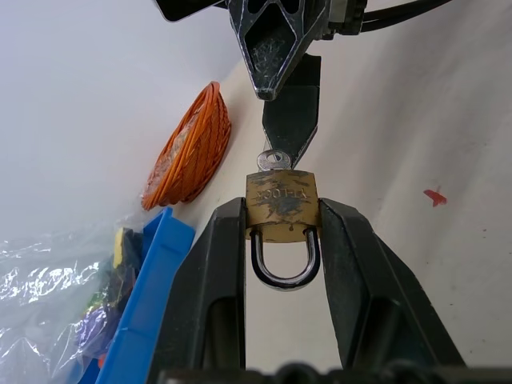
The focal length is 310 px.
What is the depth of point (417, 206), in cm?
17.1
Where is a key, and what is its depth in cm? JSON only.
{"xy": [272, 159], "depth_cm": 11.3}
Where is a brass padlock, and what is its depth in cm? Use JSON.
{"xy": [282, 206], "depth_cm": 9.3}
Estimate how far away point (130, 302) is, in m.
0.39
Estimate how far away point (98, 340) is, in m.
0.42
